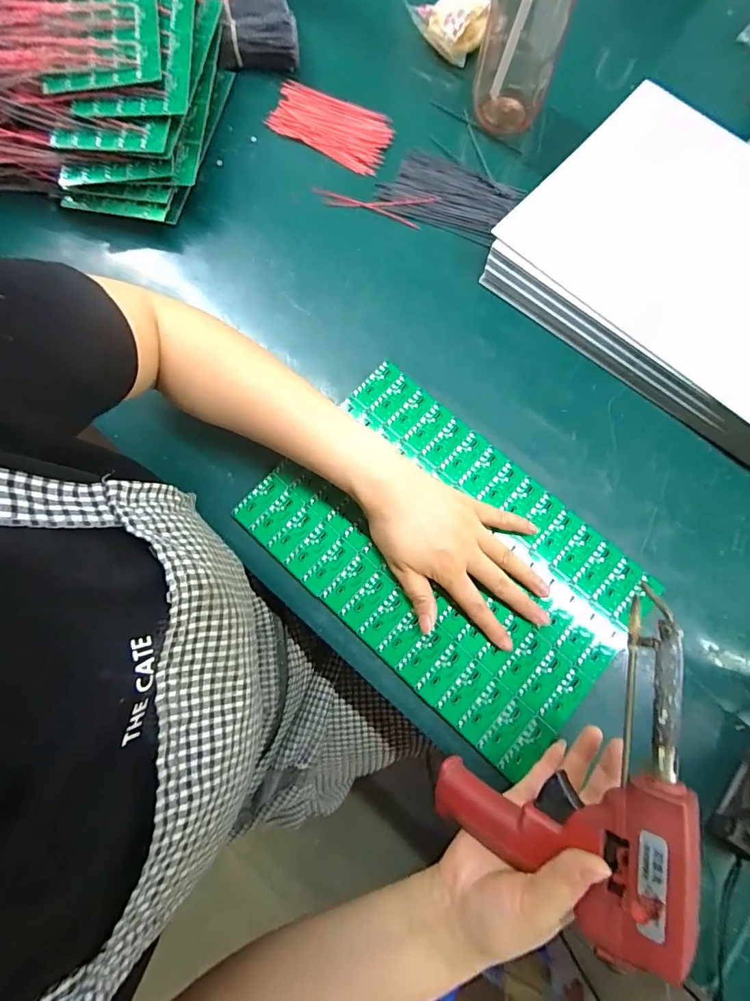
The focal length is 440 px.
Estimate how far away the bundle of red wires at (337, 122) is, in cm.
45.7
